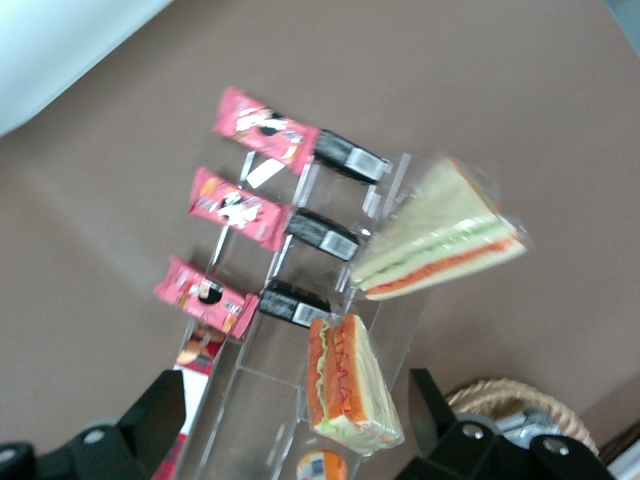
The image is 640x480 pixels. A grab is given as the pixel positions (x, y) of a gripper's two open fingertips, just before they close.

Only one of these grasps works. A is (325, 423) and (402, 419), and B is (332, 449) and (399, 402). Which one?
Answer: B

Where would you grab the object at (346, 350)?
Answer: [[328, 447], [391, 382]]

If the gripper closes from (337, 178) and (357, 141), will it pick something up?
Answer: Yes

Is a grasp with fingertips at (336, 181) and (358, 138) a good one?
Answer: Yes

